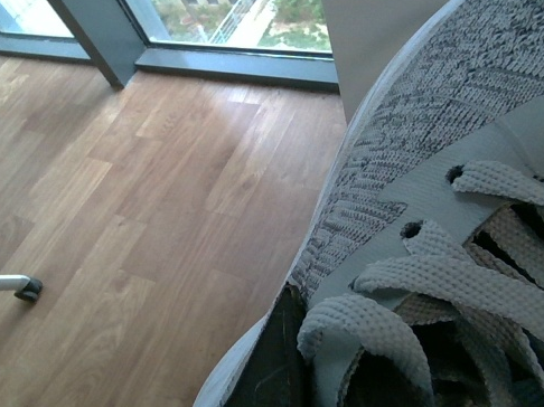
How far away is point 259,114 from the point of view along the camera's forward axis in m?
1.101

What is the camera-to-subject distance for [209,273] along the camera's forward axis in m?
0.868

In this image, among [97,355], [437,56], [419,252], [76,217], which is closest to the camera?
[419,252]

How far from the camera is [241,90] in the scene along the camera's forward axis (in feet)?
3.862

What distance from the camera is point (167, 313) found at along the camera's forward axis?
84.4 cm

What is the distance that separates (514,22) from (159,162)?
1.064 meters

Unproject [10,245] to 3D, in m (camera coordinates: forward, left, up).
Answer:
(1.085, 0.647, -0.104)

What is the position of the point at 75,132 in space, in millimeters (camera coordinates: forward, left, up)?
(1284, 571, 207)

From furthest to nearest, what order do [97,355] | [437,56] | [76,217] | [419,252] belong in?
[76,217] > [97,355] > [437,56] > [419,252]

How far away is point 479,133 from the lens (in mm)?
86

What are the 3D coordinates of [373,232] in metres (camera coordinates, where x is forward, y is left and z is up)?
(0.086, -0.019, -0.005)

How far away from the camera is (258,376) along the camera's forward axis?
0.223 feet

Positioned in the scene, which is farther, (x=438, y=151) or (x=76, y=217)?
(x=76, y=217)

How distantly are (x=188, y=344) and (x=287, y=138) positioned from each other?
0.501m

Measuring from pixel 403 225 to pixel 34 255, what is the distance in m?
1.134

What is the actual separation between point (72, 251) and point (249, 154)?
46.3 centimetres

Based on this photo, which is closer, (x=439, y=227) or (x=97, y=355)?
(x=439, y=227)

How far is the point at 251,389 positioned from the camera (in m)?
0.066

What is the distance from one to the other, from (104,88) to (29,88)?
1.151 ft

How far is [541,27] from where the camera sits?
0.300ft

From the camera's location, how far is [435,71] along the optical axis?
0.101m

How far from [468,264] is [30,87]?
1.732 metres

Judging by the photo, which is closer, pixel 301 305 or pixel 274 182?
pixel 301 305
